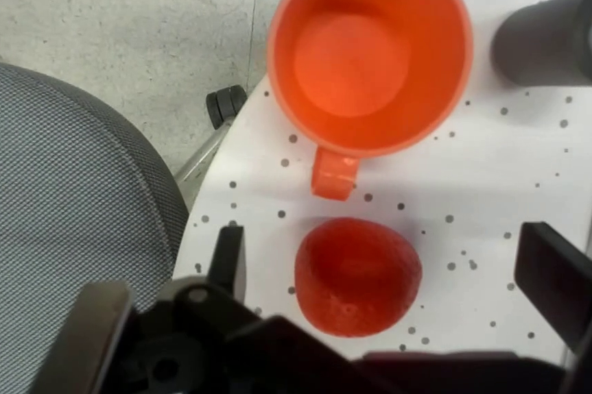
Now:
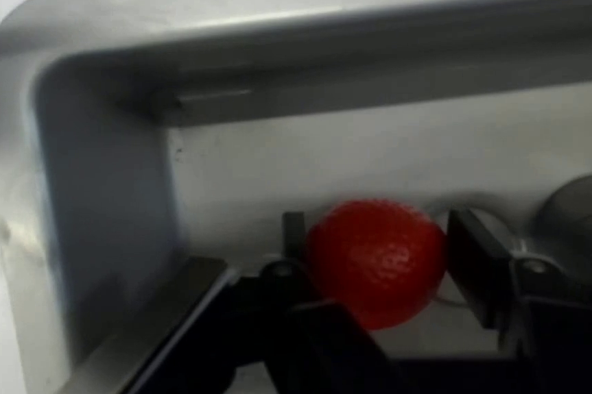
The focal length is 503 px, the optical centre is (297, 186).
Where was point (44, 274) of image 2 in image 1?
out of view
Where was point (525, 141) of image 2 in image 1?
out of view
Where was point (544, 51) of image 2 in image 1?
out of view
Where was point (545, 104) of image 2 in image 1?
out of view
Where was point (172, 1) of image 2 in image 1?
out of view
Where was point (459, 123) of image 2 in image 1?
out of view
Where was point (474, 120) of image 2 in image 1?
out of view
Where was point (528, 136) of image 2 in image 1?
out of view
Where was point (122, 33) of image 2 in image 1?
out of view
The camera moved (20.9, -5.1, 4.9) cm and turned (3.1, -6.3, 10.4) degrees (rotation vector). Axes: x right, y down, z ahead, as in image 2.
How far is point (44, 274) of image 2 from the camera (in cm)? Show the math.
Match in image 1: out of view, so can't triangulate
Estimated depth ≈ 12.5 cm
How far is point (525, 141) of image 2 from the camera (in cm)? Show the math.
Match in image 1: out of view, so can't triangulate
Estimated depth ≈ 17.1 cm
